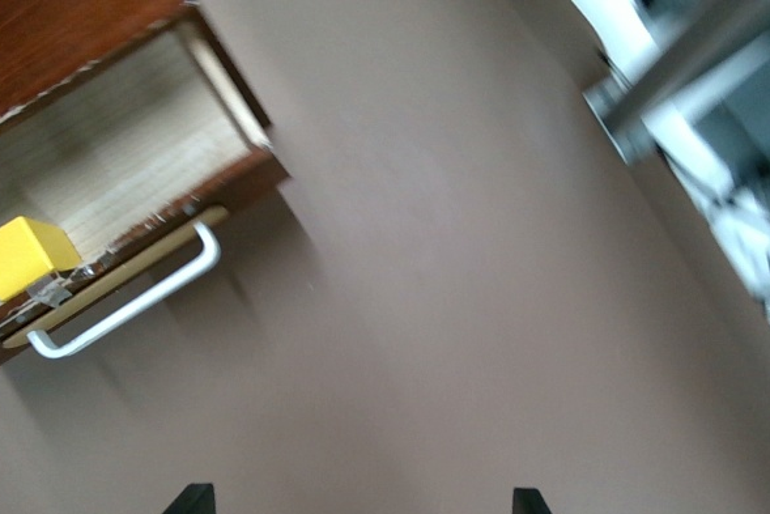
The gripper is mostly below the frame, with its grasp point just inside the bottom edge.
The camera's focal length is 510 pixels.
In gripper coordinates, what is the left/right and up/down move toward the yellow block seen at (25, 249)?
In the end effector's frame, pointing the fingers straight at the yellow block seen at (25, 249) calls for a shift of 27.8 centimeters left and 8.5 centimeters up.
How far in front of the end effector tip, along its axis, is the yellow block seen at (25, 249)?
It's 23.7 centimeters.
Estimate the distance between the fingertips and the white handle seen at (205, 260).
Looks like 30.8 centimeters.
